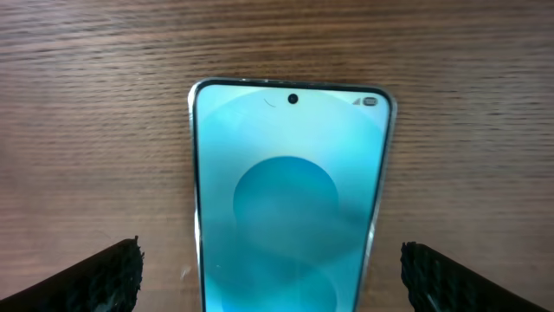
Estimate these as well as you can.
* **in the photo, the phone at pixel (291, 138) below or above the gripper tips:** above
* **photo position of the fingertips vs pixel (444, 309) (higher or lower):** higher
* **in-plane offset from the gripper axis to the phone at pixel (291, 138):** 6 millimetres right / 34 millimetres up
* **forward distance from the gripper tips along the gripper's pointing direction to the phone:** 22 millimetres
